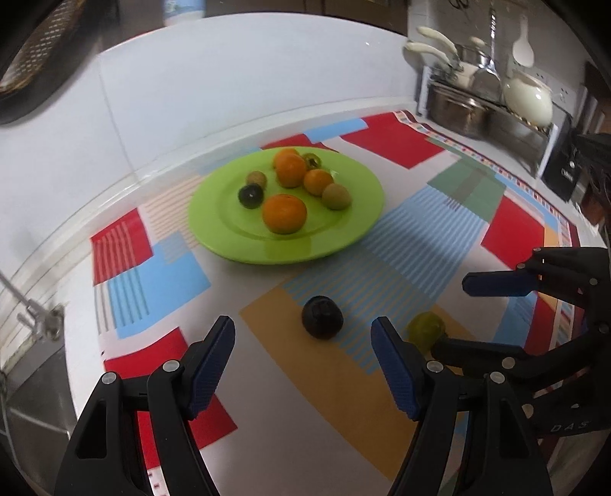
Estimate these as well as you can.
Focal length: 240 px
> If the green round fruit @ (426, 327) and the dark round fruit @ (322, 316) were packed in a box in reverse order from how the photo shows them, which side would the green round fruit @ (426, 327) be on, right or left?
left
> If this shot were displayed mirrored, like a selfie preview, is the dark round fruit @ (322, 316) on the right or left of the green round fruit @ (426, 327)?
right
